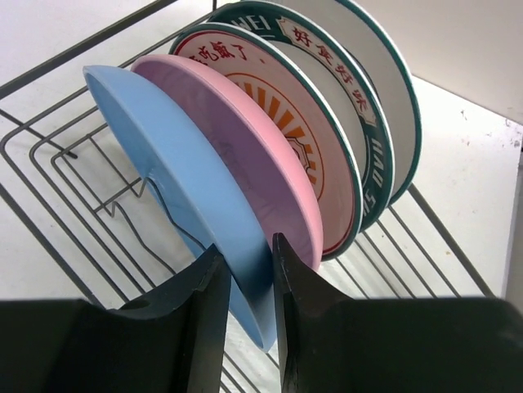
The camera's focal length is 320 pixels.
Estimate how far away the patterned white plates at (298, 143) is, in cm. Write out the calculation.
Actual span ≈ 15.3 cm
Endpoints: (207, 22), (359, 224)
Span in the image = √((359 - 207)² + (224 - 22)²) = 253 px
Depth = focal length · actual span / span in the image = 320 · 15.3 / 253 = 19.4 cm
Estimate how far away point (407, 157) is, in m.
0.216
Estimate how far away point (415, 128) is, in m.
0.199
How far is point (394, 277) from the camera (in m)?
0.393
